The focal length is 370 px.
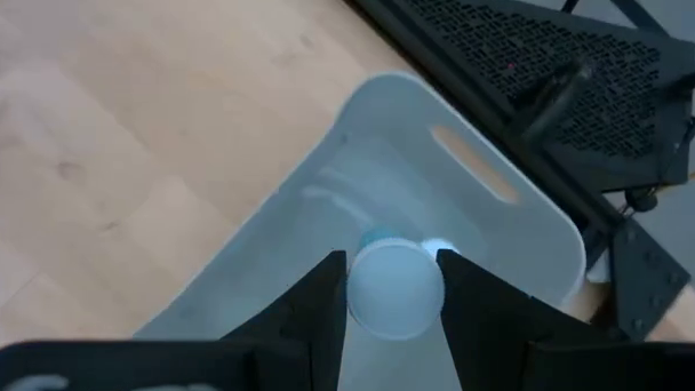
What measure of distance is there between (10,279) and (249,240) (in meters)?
0.137

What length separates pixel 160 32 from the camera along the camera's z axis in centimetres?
23.6

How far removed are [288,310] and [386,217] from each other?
0.578 feet

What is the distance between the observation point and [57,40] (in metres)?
0.229

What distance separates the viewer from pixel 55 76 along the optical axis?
22.7 cm

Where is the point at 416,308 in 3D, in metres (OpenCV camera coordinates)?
(0.018, 0.029, 0.095)

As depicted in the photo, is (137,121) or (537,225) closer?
(537,225)

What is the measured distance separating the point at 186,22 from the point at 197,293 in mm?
171

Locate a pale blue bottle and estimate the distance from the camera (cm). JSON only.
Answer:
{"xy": [396, 290], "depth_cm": 9.5}

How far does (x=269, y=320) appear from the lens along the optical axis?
0.065 m

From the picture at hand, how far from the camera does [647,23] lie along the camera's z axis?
1.266 meters

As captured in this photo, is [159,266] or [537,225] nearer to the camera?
[537,225]

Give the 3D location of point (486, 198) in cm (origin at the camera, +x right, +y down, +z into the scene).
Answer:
(7.8, 0.2, 20.5)

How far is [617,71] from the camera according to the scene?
1.895 feet

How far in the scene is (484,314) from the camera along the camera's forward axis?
0.072 meters

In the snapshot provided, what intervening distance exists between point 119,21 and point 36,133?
0.278 feet

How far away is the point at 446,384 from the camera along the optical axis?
0.183m

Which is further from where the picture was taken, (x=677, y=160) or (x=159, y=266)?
(x=677, y=160)
